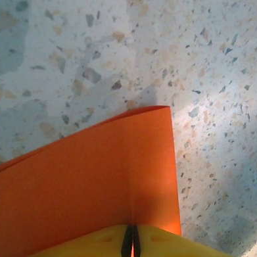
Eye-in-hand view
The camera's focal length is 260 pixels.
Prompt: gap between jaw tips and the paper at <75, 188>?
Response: 34 mm

